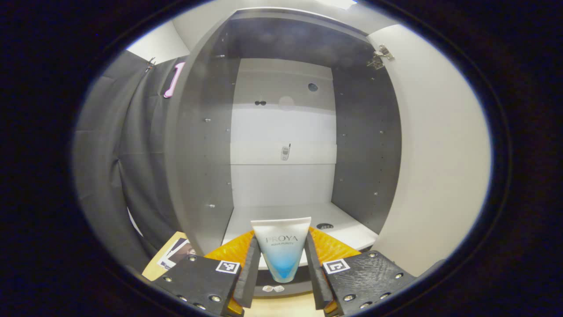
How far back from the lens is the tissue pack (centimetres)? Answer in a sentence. No tissue pack in view, so I can't say.
Out of the tube and the point at (301, 172), which one is the farther away? Answer in a sentence. The point at (301, 172) lies farther out.
how far is it the point at (367, 218) to the point at (292, 160)
Measure in centimetres. Tell me briefly. Roughly 27.1 cm.
